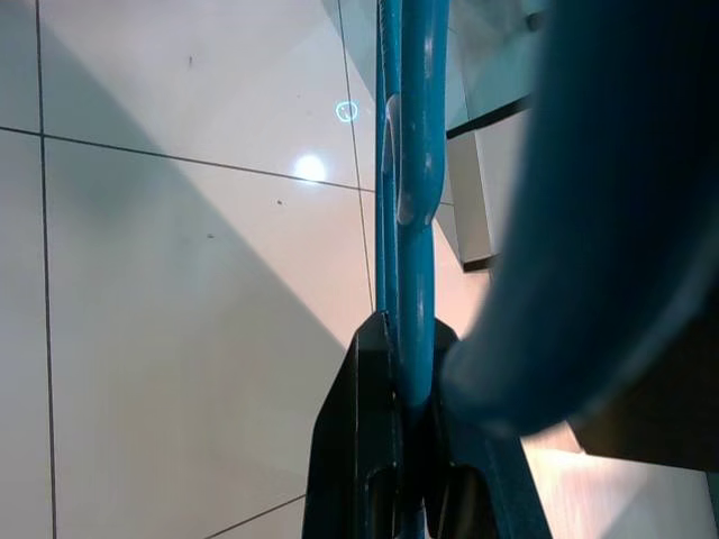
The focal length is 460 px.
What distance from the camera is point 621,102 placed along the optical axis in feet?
0.204

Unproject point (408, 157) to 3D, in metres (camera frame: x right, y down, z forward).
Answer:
(0.006, -0.014, 0.067)

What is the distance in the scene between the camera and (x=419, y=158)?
68 millimetres

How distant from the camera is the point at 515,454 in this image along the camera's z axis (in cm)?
6.8

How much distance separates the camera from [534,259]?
0.239 ft

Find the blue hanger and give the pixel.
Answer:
(408, 135)

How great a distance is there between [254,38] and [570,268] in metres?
0.911

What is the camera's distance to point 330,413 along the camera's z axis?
0.230ft

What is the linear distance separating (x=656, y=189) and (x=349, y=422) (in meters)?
0.054

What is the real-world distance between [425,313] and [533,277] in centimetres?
1.8

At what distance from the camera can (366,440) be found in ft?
0.216

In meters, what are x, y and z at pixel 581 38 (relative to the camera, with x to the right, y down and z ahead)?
(0.027, -0.028, 0.060)

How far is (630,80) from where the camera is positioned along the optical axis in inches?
2.40

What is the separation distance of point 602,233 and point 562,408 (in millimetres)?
29

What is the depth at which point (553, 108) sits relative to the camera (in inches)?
2.66
